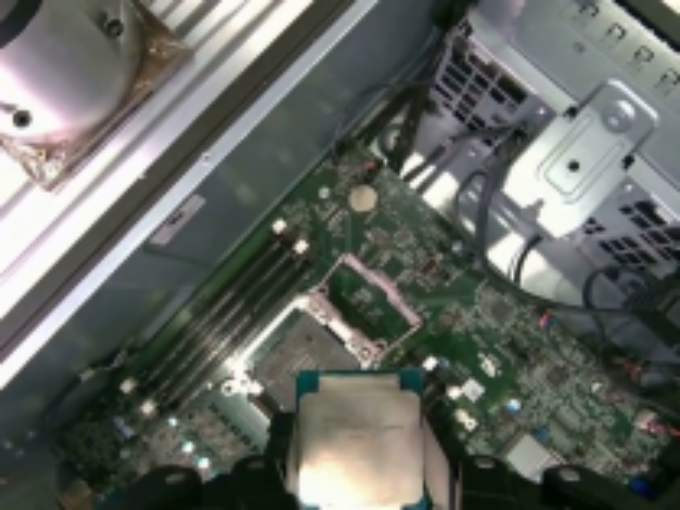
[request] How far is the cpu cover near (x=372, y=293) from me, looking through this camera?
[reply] Its depth is about 31.5 centimeters.
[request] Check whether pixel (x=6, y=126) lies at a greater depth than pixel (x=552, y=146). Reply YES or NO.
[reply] YES
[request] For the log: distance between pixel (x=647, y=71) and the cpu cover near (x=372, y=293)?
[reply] Around 20.3 centimeters.
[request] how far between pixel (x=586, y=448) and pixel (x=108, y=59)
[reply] Approximately 42.8 centimeters.
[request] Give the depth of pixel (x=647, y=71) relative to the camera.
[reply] It's about 23.9 centimeters away.
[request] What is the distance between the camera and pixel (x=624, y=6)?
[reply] 24.5 centimeters, roughly.
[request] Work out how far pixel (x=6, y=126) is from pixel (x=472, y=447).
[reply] Straight line: 40.1 centimeters.
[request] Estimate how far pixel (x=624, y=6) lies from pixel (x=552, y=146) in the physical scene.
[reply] Looks like 9.0 centimeters.
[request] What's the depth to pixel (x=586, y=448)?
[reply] That's 30.3 centimeters.
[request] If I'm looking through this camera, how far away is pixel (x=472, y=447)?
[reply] It's about 30.5 centimeters away.
